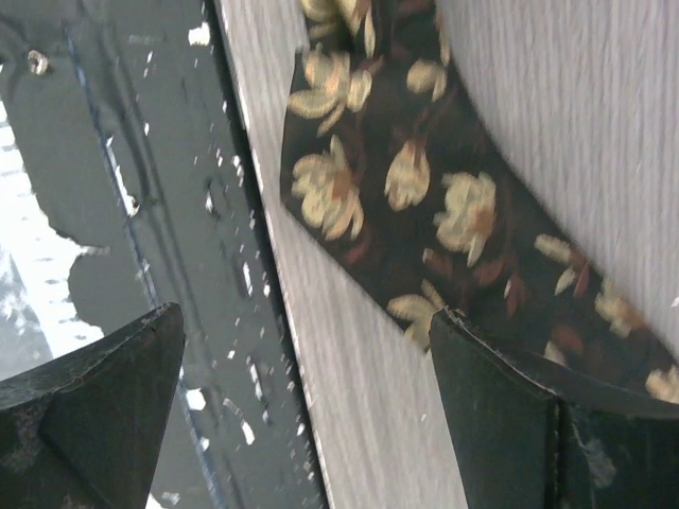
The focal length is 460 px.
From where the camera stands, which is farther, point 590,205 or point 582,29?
point 590,205

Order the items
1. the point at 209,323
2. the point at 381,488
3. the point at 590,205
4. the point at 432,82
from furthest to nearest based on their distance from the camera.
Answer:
the point at 381,488 > the point at 209,323 > the point at 590,205 > the point at 432,82

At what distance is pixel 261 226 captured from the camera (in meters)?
0.21

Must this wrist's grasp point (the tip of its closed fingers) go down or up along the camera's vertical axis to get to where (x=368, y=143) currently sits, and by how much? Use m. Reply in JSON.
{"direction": "up", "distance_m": 0.062}

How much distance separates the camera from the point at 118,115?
0.644ft

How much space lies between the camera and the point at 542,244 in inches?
7.15

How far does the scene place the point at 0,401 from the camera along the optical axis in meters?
0.07

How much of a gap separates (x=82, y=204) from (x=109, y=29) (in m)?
0.08

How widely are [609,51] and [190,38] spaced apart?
0.536 feet

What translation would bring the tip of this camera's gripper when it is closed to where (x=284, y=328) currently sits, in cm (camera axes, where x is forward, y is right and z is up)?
(7.7, -1.6, -1.7)

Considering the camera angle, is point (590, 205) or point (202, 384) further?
point (202, 384)

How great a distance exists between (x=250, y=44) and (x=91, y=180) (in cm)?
9.6

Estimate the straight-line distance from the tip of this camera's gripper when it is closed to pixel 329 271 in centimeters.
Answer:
6.7

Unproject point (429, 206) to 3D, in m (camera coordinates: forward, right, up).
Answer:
(0.180, 0.034, 0.019)

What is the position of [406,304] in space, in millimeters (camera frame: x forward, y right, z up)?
(176, 25, -19)

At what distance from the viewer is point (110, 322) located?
0.747 feet

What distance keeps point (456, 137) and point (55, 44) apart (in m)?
0.17

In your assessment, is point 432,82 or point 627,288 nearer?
point 432,82

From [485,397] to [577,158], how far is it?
5.10 inches

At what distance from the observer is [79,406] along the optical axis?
80mm

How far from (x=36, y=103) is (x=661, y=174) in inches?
10.47

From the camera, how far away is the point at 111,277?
0.22 metres

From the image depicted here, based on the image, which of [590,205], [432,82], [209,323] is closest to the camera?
[432,82]

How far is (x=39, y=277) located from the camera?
0.731 feet

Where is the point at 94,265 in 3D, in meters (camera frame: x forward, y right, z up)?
(0.218, -0.120, -0.005)

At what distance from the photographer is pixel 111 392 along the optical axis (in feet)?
0.31

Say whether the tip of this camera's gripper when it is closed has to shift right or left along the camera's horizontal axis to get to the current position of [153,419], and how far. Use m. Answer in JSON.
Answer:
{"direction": "left", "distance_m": 0.038}
